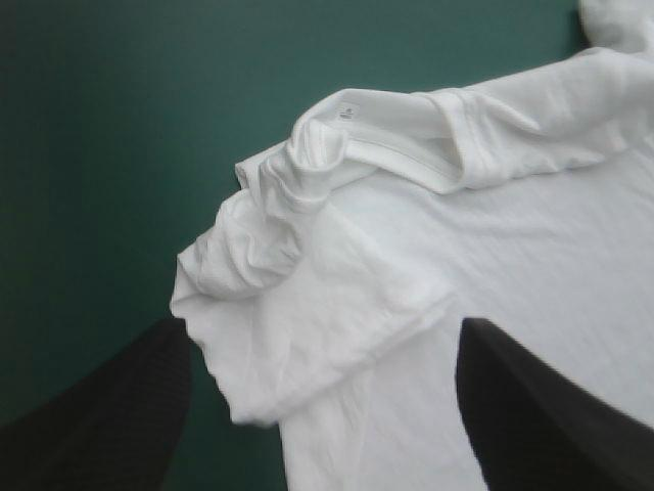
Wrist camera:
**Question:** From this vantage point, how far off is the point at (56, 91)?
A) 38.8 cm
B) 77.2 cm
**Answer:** A

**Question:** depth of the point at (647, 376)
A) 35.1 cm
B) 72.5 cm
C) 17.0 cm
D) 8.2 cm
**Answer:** A

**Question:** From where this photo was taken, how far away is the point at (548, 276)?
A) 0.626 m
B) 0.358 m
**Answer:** B

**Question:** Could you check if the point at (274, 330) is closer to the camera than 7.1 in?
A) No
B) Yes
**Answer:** A

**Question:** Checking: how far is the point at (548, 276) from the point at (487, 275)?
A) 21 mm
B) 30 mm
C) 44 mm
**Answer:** C

